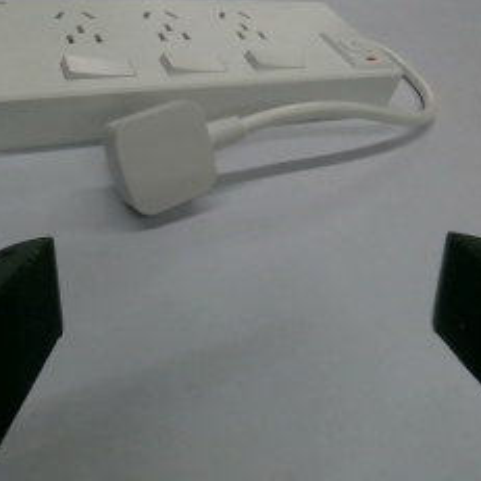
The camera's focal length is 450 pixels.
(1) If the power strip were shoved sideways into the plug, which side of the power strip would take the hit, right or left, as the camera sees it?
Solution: right
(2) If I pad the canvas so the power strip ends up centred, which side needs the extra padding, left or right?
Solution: left
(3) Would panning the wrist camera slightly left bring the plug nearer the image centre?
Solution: yes
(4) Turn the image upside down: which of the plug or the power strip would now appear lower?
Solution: the power strip
